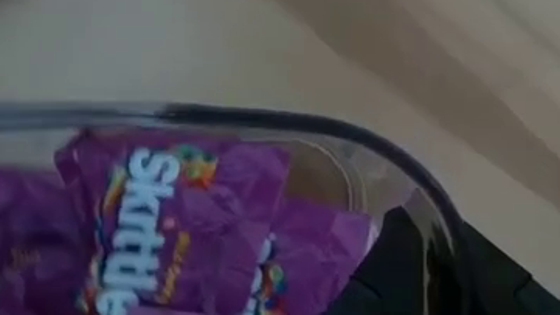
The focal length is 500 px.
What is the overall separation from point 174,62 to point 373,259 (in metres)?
0.11

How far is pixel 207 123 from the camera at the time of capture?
17.2 cm

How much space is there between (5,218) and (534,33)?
0.583 ft

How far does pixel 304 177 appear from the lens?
17.3cm

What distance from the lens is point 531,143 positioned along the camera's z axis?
0.17 m

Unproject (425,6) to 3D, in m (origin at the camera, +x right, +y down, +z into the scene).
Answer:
(0.048, -0.050, 0.160)

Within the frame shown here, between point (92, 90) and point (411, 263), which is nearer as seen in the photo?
point (411, 263)

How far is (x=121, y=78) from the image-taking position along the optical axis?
17.0 centimetres

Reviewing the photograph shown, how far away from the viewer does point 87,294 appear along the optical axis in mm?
154

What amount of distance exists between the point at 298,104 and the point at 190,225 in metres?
0.05

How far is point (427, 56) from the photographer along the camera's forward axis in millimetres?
163

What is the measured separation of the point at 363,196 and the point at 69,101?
10.0 centimetres

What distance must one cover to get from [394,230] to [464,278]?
2.2cm

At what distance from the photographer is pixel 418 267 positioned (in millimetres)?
76

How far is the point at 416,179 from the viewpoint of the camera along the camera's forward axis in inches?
6.75

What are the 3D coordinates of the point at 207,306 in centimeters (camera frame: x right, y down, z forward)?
(-2.0, 4.3, 15.2)

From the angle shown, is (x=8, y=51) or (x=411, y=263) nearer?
(x=411, y=263)

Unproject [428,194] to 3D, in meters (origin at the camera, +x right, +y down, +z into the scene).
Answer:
(0.053, 0.013, 0.172)

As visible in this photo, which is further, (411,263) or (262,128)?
(262,128)

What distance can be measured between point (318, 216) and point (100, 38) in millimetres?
88

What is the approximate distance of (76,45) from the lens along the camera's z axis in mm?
169
